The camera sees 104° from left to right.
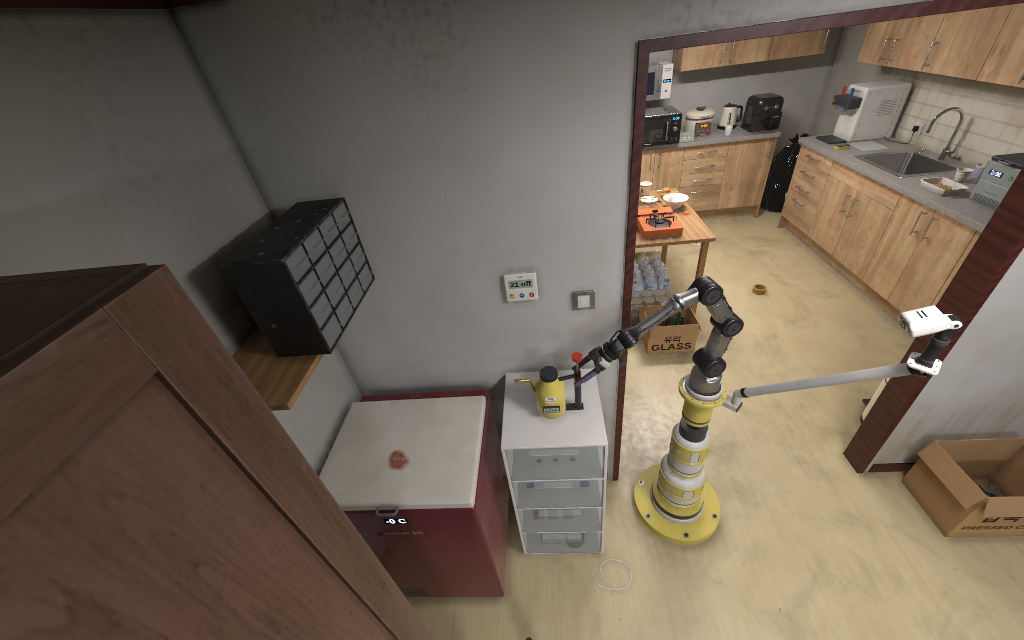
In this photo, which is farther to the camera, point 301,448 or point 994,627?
point 994,627

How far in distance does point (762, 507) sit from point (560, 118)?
2.111 m

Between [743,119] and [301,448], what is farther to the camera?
[743,119]

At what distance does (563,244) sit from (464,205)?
0.364 meters

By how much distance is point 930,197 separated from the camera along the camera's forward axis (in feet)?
8.417

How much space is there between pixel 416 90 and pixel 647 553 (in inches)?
85.11

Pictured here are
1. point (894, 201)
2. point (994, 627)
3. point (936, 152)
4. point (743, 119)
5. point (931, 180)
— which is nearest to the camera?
point (994, 627)

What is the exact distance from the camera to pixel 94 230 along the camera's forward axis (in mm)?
844

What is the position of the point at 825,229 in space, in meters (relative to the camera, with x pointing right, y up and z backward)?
(2.765, 0.798, -3.573)

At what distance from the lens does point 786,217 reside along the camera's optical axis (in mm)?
4140

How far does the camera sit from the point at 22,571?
0.269 meters

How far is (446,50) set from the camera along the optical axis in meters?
1.082

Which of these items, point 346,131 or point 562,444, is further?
point 562,444

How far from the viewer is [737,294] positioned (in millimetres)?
3487

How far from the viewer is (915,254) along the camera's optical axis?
2.714 m

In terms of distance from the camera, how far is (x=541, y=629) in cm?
176.8

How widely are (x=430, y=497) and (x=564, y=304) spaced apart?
843mm

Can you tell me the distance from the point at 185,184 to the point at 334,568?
1.044m

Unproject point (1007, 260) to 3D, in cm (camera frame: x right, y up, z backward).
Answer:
(168.2, 20.2, -137.5)

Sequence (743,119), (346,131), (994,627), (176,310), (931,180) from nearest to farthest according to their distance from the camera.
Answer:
1. (176,310)
2. (346,131)
3. (994,627)
4. (931,180)
5. (743,119)

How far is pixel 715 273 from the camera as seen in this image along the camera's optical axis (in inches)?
148.72

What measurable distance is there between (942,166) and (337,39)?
4084mm

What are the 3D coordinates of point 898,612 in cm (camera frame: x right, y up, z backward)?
(159.5, -120.7, -167.2)
